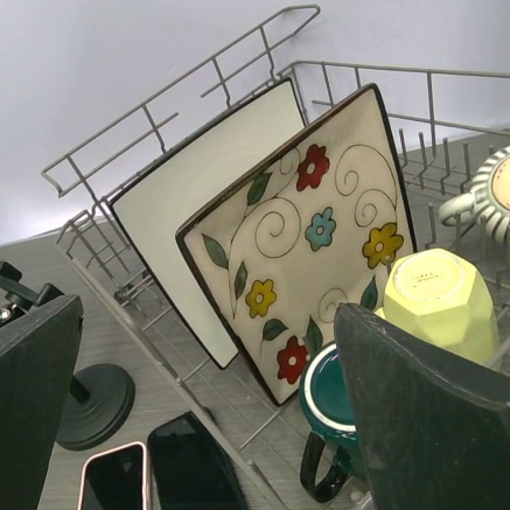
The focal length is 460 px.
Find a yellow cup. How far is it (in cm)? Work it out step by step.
Pixel: (437, 298)
Opposite edges: (390, 275), (496, 323)
Size in the image = sqrt((496 - 390)^2 + (323 - 275)^2) = 116 px
Physical size ≈ 8.1 cm
Distance = focal length * physical size / size in the image = 460 * 8.1 / 116 = 32.1 cm
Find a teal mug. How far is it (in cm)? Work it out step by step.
Pixel: (325, 400)
Opposite edges: (310, 362), (336, 494)
Size in the image = sqrt((336 - 310)^2 + (494 - 362)^2) = 135 px
Physical size ≈ 10.2 cm
Distance = focal length * physical size / size in the image = 460 * 10.2 / 135 = 34.8 cm
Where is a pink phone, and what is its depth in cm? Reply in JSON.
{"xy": [114, 488], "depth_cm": 45.3}
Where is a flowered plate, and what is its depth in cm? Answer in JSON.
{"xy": [304, 235], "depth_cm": 38.0}
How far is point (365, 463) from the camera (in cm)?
12.0
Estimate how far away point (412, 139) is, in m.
0.737
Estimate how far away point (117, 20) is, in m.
0.684
